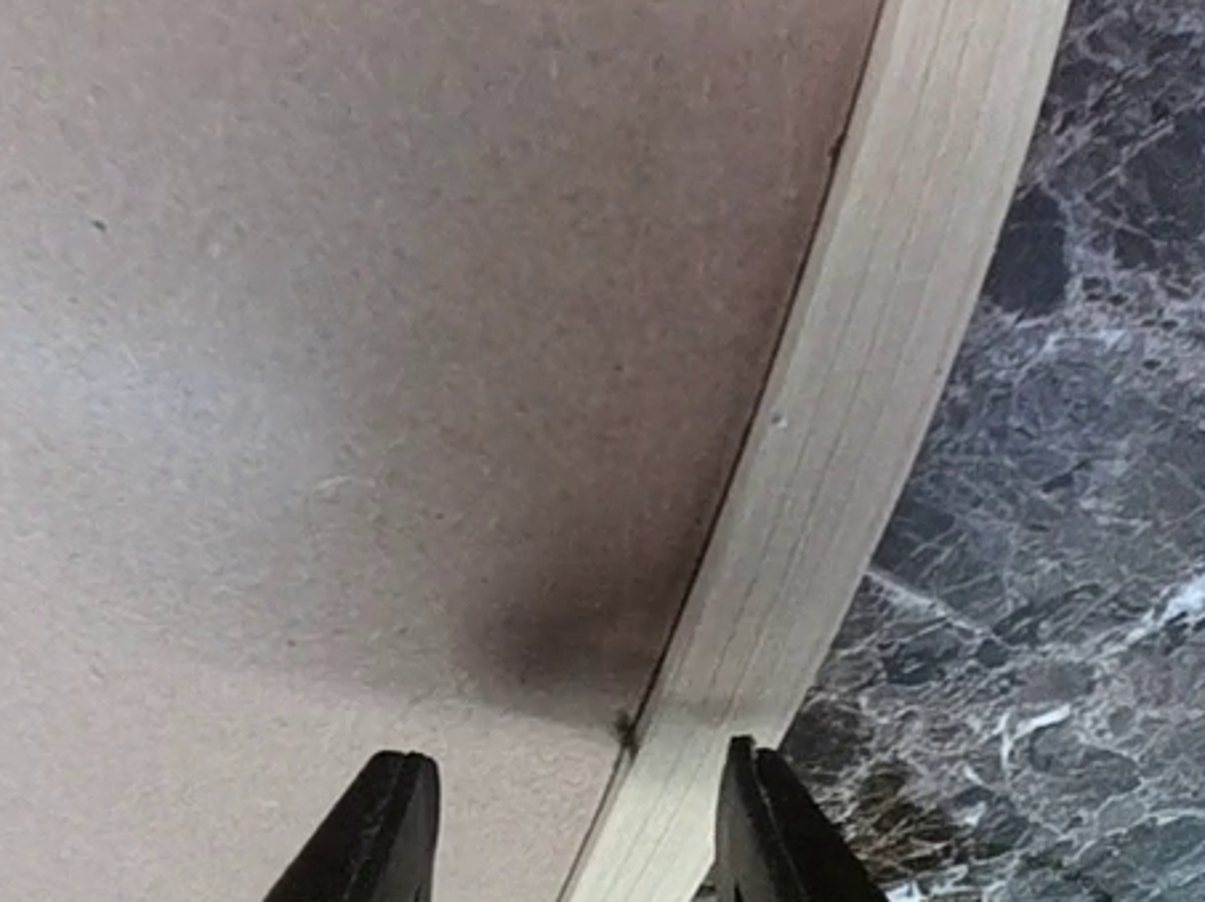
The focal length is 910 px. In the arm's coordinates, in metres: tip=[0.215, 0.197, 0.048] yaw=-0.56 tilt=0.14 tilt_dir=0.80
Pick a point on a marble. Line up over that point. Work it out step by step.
Marble: at (1123, 719)
Where the gripper would land: (571, 698)
Gap right in the image ~ 0.106 m
Gap up in the image ~ -0.036 m
Image right, in the arm's axes = (cos(yaw), sin(yaw)) = (cos(-0.56), sin(-0.56)) = (0.847, -0.531)
Image up, in the arm's axes = (-sin(yaw), cos(yaw)) = (0.531, 0.847)
Move = gap right * image right + gap up * image up = 0.106 * (0.847, -0.531) + (-0.036) * (0.531, 0.847) = (0.071, -0.087) m
Target = tip + move = (0.215, 0.197) + (0.071, -0.087) = (0.286, 0.110) m
Distance to move = sqrt(0.071**2 + (-0.087)**2) = 0.112 m
Lined up to begin with (within 0.02 m)? 0.112 >= 0.02, so no
